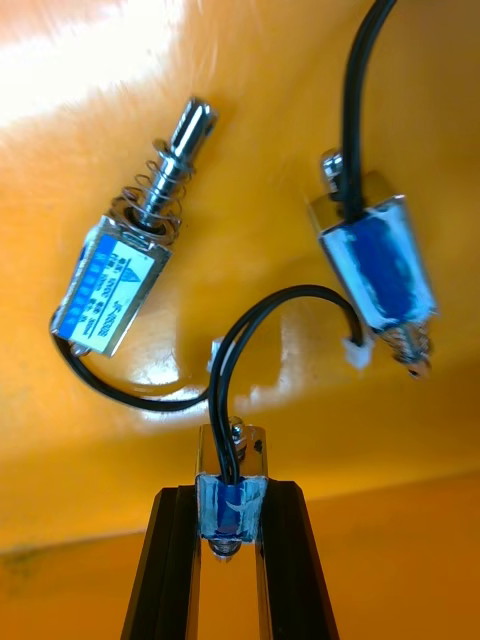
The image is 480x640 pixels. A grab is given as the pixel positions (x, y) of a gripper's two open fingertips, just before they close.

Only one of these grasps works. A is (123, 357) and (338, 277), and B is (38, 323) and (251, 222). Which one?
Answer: B

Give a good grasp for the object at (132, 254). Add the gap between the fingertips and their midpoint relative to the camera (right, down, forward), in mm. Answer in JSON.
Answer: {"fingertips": [[51, 171], [221, 268]], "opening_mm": 38, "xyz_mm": [-18, -18, 80]}

